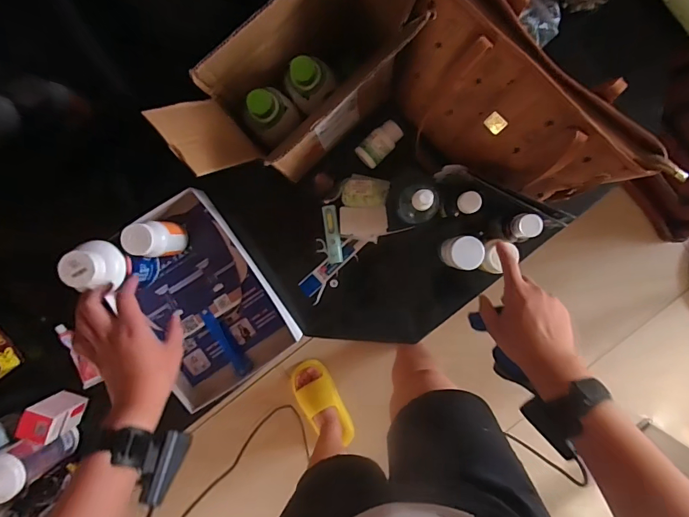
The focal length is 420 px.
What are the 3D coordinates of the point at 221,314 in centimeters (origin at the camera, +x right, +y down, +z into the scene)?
(-19.0, 8.8, 68.7)

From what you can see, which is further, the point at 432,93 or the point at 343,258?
the point at 343,258

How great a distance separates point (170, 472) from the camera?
441mm

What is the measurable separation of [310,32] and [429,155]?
0.745 ft

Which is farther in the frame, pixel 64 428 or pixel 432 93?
pixel 64 428

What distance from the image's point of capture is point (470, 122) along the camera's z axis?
551 mm

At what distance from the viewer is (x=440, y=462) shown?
506 mm

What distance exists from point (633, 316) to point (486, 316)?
99.7 centimetres

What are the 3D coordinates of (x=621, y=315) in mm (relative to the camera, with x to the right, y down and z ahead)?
(816, 168, 1178)

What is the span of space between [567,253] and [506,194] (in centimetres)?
61.2

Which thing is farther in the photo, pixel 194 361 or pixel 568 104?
pixel 194 361

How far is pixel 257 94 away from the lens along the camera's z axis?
19.44 inches

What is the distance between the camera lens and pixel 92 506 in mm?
359

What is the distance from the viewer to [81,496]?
14.18 inches

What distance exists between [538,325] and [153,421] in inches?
15.81

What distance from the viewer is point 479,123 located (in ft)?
1.784

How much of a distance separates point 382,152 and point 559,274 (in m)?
0.701

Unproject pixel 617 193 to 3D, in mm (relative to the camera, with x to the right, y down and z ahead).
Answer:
(696, -166, 1019)

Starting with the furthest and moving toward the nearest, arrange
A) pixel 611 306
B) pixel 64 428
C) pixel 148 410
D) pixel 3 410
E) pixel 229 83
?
pixel 611 306, pixel 3 410, pixel 64 428, pixel 229 83, pixel 148 410

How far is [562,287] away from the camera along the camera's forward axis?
42.82 inches

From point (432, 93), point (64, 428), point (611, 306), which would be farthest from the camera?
point (611, 306)

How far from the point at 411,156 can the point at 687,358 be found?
1190 mm

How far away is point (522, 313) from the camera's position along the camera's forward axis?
1.448ft
